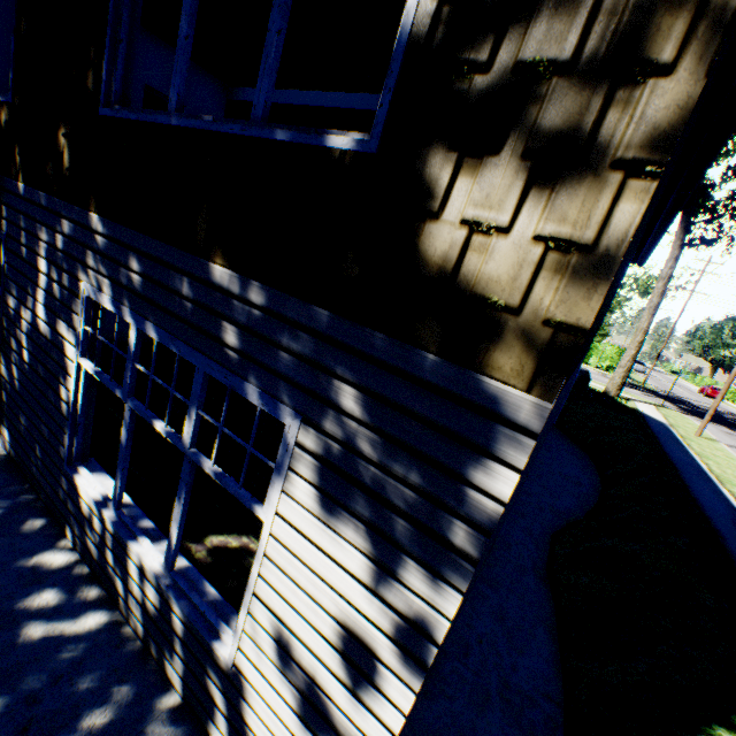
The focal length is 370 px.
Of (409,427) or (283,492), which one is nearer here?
(409,427)

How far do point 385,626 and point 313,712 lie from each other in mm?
937

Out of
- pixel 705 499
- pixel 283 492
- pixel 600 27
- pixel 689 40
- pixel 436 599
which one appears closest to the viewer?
pixel 689 40

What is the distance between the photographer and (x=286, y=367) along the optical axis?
7.22 ft

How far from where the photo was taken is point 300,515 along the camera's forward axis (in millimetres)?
2223

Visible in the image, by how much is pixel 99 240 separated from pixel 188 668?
3714mm

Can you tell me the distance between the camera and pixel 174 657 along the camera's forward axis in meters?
3.10

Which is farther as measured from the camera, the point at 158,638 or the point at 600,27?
the point at 158,638

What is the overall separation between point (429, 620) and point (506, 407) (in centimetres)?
114

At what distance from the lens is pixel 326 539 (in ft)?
6.98

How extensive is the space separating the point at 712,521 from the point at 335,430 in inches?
367

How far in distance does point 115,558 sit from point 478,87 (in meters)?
4.62

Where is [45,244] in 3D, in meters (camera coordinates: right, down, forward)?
(-3.42, -1.31, 3.90)

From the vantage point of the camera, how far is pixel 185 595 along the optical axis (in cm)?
301

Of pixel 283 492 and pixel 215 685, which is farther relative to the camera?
pixel 215 685

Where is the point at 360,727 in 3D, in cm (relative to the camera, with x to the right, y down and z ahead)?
(-4, 204, 209)

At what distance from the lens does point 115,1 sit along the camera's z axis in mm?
2895

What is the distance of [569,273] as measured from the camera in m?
1.40

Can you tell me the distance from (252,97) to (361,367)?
10255 mm

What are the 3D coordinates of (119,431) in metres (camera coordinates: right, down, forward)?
(-4.18, 1.07, 6.17)

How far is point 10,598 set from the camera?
339 centimetres

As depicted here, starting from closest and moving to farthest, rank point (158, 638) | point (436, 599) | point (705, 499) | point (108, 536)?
point (436, 599)
point (158, 638)
point (108, 536)
point (705, 499)

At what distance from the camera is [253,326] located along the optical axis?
7.63 feet
